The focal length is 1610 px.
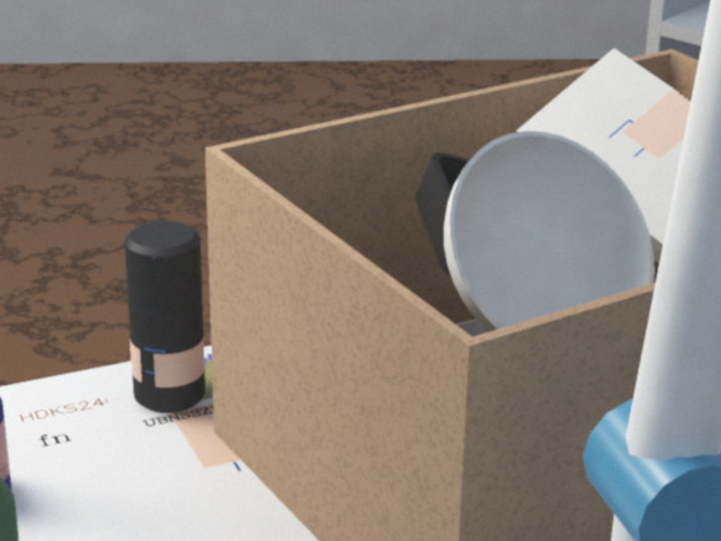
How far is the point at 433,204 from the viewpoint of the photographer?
103.6 cm

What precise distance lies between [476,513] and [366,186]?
31.8 cm

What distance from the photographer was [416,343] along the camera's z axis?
34.25 inches

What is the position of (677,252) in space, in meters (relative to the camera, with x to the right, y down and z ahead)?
(0.143, -0.008, 0.724)

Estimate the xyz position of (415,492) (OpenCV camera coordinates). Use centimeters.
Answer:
(3.1, 12.6, 91.0)

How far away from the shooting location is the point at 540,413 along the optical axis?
2.865 feet

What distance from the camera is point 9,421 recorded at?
3.804ft

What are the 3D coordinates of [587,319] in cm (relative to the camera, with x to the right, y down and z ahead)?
(12.2, 2.6, 86.3)

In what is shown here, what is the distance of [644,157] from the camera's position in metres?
1.07

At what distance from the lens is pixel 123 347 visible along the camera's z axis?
262.9cm

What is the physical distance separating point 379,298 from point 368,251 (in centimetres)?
25.8

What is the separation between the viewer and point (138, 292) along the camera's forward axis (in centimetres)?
112.8

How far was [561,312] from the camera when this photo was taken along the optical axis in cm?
85.7

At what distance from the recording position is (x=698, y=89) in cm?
69.9

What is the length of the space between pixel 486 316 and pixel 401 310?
0.06m
